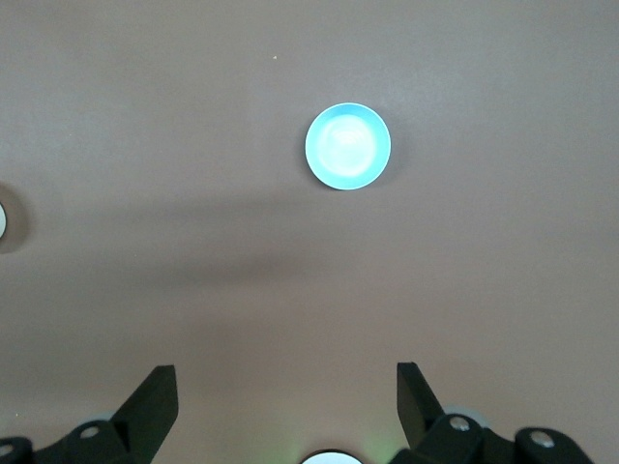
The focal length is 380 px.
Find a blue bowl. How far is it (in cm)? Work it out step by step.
Pixel: (348, 146)
Edges: (348, 102), (348, 189)
Span in pixels = 189 - 102 = 87 px
Physical span ≈ 12.4 cm
Distance from the camera = focal length * physical span / span in pixels = 380 * 12.4 / 87 = 54.2 cm
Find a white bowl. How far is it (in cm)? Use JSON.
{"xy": [3, 220], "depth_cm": 59.7}
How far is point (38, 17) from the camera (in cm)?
53.8
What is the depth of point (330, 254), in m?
0.605
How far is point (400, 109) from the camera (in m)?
0.548
